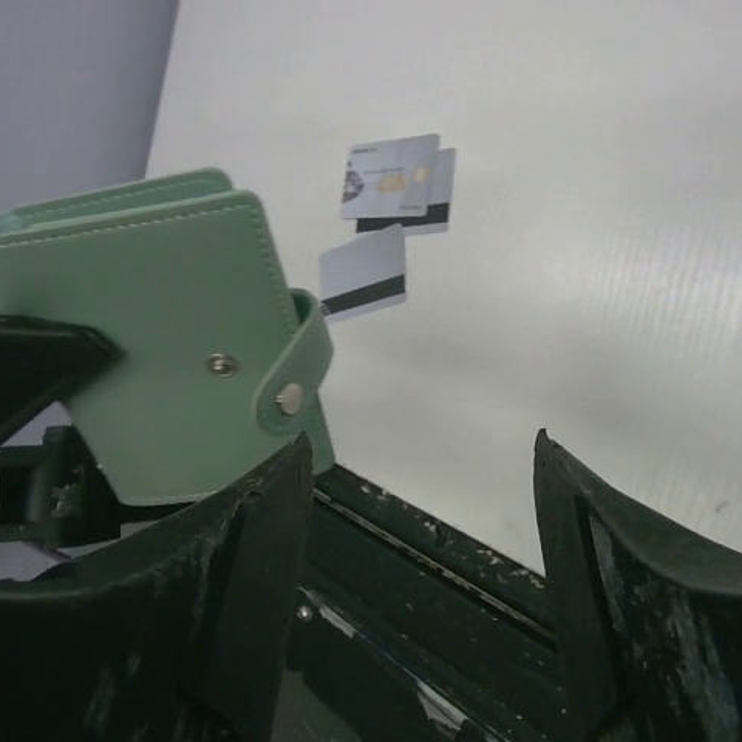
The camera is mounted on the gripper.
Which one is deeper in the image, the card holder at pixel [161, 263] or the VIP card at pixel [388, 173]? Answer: The VIP card is further.
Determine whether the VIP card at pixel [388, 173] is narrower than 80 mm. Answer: yes
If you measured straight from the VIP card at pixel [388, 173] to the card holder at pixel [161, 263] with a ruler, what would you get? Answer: Straight line: 11.0 in.
